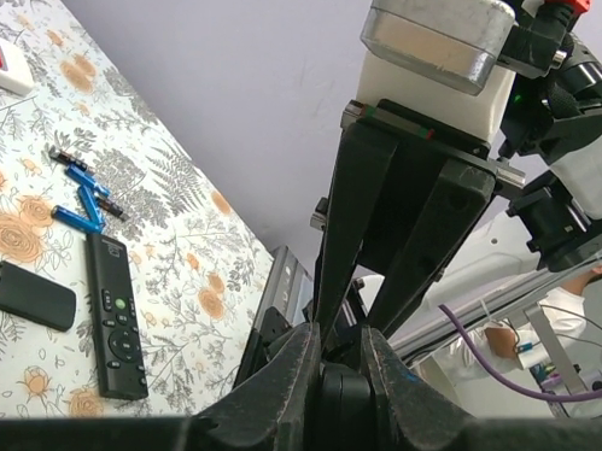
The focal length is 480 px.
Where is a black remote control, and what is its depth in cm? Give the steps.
Position in the image: (116, 329)
Opposite edges: (94, 319), (136, 314)
Span in the image = √((136 - 94)² + (319 - 314)²) = 42 px
Actual span ≈ 3.5 cm
Depth = focal length · actual span / span in the image = 480 · 3.5 / 42 = 40.0 cm
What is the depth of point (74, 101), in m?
0.51
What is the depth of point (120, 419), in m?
0.04
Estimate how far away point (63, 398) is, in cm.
32.0
